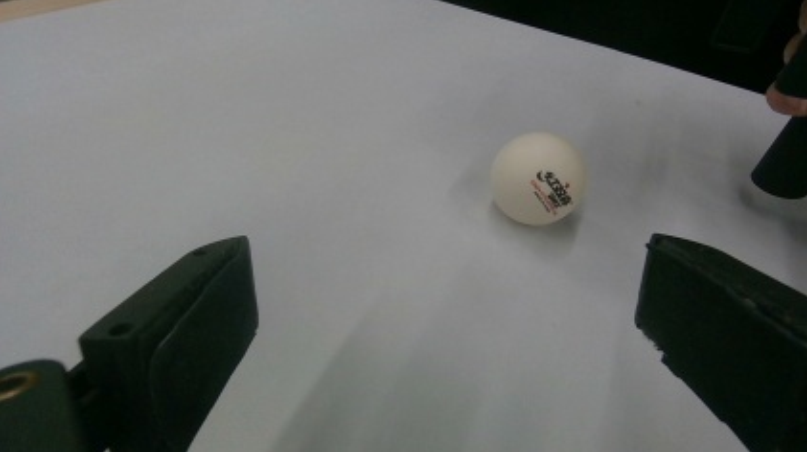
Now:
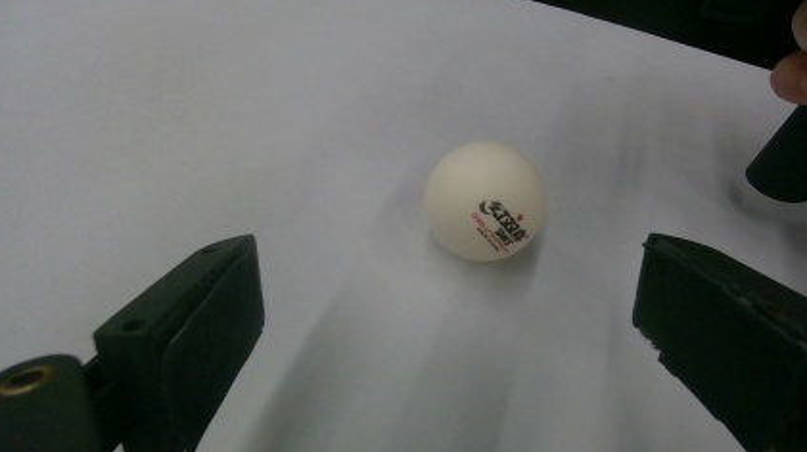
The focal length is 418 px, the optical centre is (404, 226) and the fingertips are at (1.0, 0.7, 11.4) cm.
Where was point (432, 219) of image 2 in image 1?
[496, 189]
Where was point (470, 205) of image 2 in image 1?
[529, 174]
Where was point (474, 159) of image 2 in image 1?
[533, 143]
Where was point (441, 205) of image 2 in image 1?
[505, 177]
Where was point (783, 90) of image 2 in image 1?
[777, 107]
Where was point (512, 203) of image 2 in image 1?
[562, 175]
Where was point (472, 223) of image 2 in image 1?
[530, 188]
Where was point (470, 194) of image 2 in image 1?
[530, 167]
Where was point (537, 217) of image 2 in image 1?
[579, 190]
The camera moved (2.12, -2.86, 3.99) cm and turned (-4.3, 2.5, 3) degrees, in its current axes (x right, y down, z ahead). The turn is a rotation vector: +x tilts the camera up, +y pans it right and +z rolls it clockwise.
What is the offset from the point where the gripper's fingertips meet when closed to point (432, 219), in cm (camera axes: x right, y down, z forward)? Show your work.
Match in image 1: (496, 189)
Lens distortion: small
With the camera's turn undone = (496, 189) rotated by (4.3, -2.5, -3) degrees = (475, 153)
Disparity in y = 153 - 219 = -66 px
Pixels from centre = 153 - 226 = -73 px
Depth = (focal length · move down - pixels from centre · move ahead) / disparity = (418 · (-2.86) - (-73) · 3.99) / (-66) = (-1195.48 - (-291.27)) / (-66) = -904.21 / (-66) = 13.7 cm
Right of the camera = (x - centre x) · depth / focal length = (432 - 404) · 13.7 / 418 = 0.9 cm
Down from the camera = (y - centre y) · depth / focal length = (219 - 226) · 13.7 / 418 = -0.2 cm
From the fingertips = (right, down, depth) - fingertips = (0.9, -0.2, 13.7) - (1.0, 0.7, 11.4) = (-0.1, -0.9, 2.3) cm
If I closed now, would that point be between the fingertips? no
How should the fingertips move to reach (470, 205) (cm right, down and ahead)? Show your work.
Match in image 1: (529, 174)
Lens distortion: small
With the camera's turn undone = (529, 174) rotated by (4.3, -2.5, -3) degrees = (507, 137)
Disparity in y = 137 - 205 = -68 px
Pixels from centre = 137 - 226 = -89 px
Depth = (focal length · move down - pixels from centre · move ahead) / disparity = (418 · (-2.86) - (-89) · 3.99) / (-68) = (-1195.48 - (-355.11)) / (-68) = -840.37 / (-68) = 12.4 cm
Right of the camera = (x - centre x) · depth / focal length = (470 - 404) · 12.4 / 418 = 2.0 cm
Down from the camera = (y - centre y) · depth / focal length = (205 - 226) · 12.4 / 418 = -0.6 cm
From the fingertips = (right, down, depth) - fingertips = (2.0, -0.6, 12.4) - (1.0, 0.7, 11.4) = (1.0, -1.3, 1.0) cm
If I closed now, would that point be between the fingertips? maybe
